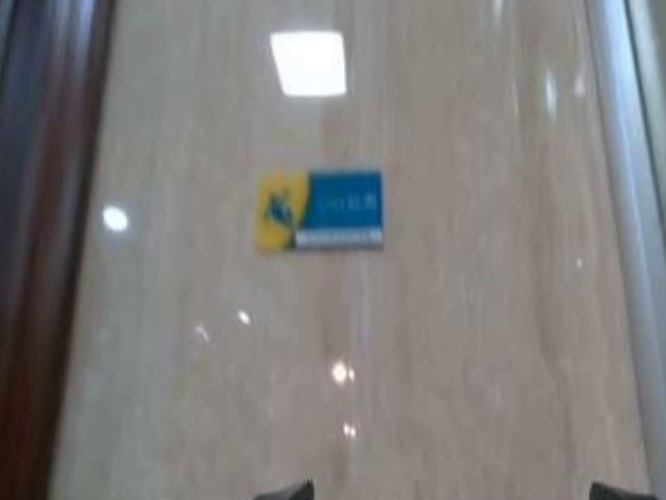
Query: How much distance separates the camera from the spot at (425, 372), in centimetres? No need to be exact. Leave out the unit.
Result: 54
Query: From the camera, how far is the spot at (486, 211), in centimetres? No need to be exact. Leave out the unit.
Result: 59
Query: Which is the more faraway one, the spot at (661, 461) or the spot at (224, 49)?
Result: spot at (224, 49)
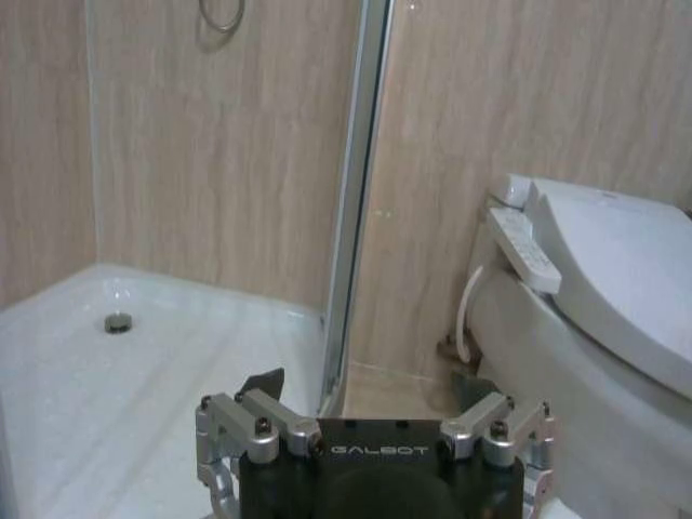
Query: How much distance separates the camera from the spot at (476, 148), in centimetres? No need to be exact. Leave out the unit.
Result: 114
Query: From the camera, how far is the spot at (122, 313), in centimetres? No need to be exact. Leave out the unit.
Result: 107
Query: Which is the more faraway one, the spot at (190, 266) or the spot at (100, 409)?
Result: spot at (190, 266)
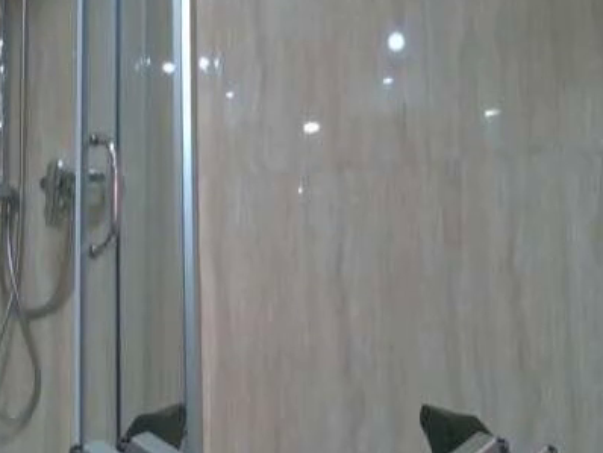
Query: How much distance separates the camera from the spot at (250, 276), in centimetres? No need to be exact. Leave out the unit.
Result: 128
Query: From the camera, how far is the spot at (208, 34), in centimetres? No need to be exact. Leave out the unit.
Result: 134
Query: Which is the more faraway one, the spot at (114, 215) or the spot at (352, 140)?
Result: spot at (352, 140)
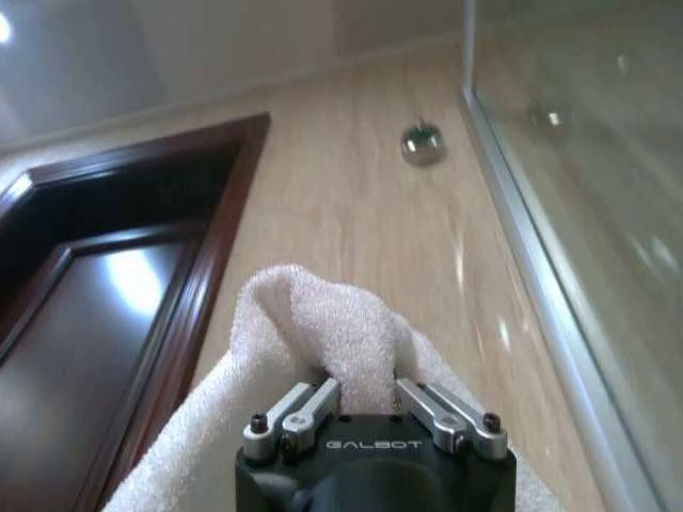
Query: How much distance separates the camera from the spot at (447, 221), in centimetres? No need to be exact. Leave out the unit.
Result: 66
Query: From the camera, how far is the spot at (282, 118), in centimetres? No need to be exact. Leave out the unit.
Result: 109
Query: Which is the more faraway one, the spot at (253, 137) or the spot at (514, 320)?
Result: spot at (253, 137)
